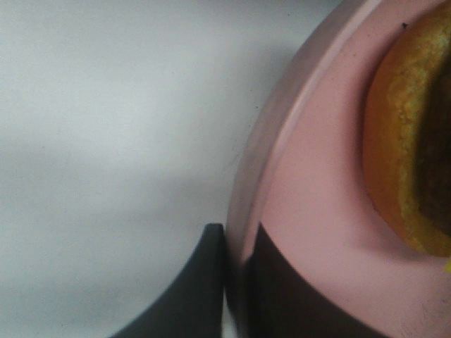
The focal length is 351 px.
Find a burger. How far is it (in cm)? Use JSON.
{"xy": [409, 140], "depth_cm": 11.8}
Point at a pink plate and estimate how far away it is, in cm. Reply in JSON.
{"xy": [317, 176], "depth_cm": 12.6}
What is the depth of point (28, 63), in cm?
16.3
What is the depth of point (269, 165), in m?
0.086
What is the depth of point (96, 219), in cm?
19.2
